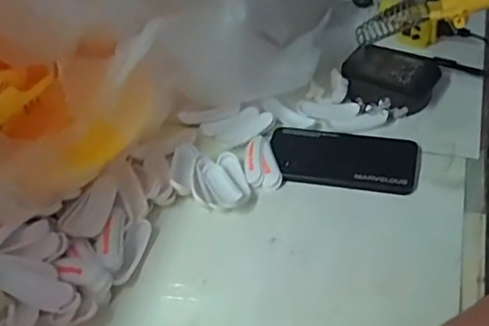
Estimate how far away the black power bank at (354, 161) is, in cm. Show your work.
Opposite edges: (272, 153), (419, 169)
True size: about 15.7 cm
Apparent size = sqrt((419 - 272)^2 + (169 - 153)^2) = 148 px
Focal length: about 570 px
Distance from the camera = focal length * true size / apparent size = 570 * 15.7 / 148 = 60.5 cm
